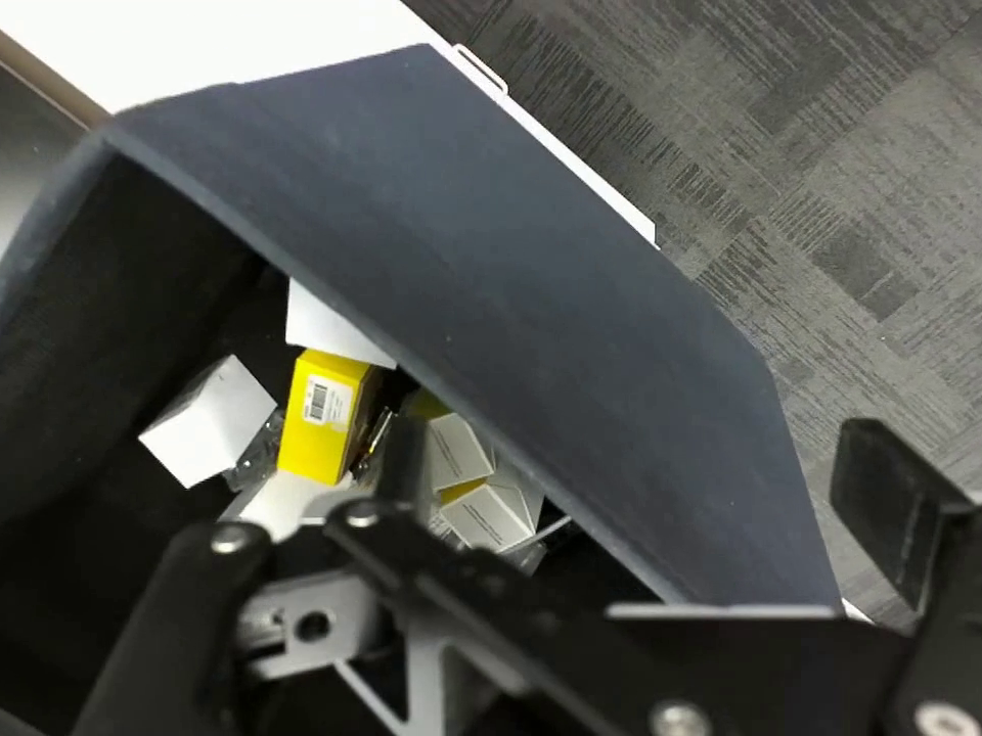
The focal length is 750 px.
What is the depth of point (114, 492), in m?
0.516
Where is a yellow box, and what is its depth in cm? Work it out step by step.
Location: (332, 386)
Opposite edges: (286, 408), (364, 428)
Span in pixels = √((364 - 286)² + (428 - 408)²) = 81 px
Real span ≈ 5.5 cm
Depth = focal length × real span / span in pixels = 750 × 5.5 / 81 = 50.9 cm
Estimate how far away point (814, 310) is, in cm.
144.1
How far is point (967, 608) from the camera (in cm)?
8.9
